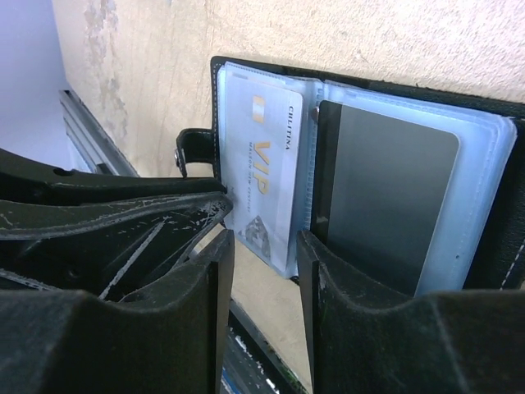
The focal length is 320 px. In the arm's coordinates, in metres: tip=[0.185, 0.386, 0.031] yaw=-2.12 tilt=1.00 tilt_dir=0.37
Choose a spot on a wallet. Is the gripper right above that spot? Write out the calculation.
Wallet: at (454, 145)
Spot straight below the gripper: (278, 230)
Offset right in the image: about 0.070 m
Offset up in the image: about 0.051 m
Image right, in the arm's axes = (cos(yaw), sin(yaw)) = (cos(-2.12), sin(-2.12)) = (-0.522, -0.853)
Image up, in the arm's axes = (-sin(yaw), cos(yaw)) = (0.853, -0.522)
Move = offset right * image right + offset up * image up = 0.070 * (-0.522, -0.853) + 0.051 * (0.853, -0.522) = (0.007, -0.086) m
Goal = tip + move = (0.185, 0.386) + (0.007, -0.086) = (0.192, 0.300) m
Length of the move = sqrt(0.007^2 + (-0.086)^2) = 0.086 m
Lined up (within 0.02 m)? 0.086 >= 0.02, so no
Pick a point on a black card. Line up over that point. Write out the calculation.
Black card: at (383, 167)
Spot straight below the gripper: (278, 230)
Offset right in the image: about 0.049 m
Offset up in the image: about 0.041 m
Image right, in the arm's axes = (cos(yaw), sin(yaw)) = (cos(-2.12), sin(-2.12)) = (-0.522, -0.853)
Image up, in the arm's axes = (-sin(yaw), cos(yaw)) = (0.853, -0.522)
Move = offset right * image right + offset up * image up = 0.049 * (-0.522, -0.853) + 0.041 * (0.853, -0.522) = (0.009, -0.063) m
Goal = tip + move = (0.185, 0.386) + (0.009, -0.063) = (0.194, 0.323) m
Length of the move = sqrt(0.009^2 + (-0.063)^2) = 0.064 m
Lined up to begin with (within 0.02 m)? 0.064 >= 0.02, so no
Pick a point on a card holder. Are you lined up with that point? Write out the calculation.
Card holder: at (496, 268)
Spot straight below the gripper: (278, 230)
Offset right in the image: about 0.086 m
Offset up in the image: about 0.019 m, after correcting for the viewing angle (in raw pixels, the point is below the landing spot)
Image right, in the arm's axes = (cos(yaw), sin(yaw)) = (cos(-2.12), sin(-2.12)) = (-0.522, -0.853)
Image up, in the arm's axes = (-sin(yaw), cos(yaw)) = (0.853, -0.522)
Move = offset right * image right + offset up * image up = 0.086 * (-0.522, -0.853) + 0.019 * (0.853, -0.522) = (-0.029, -0.083) m
Goal = tip + move = (0.185, 0.386) + (-0.029, -0.083) = (0.156, 0.303) m
Length of the move = sqrt((-0.029)^2 + (-0.083)^2) = 0.088 m
Lined up (within 0.02 m)? 0.088 >= 0.02, so no
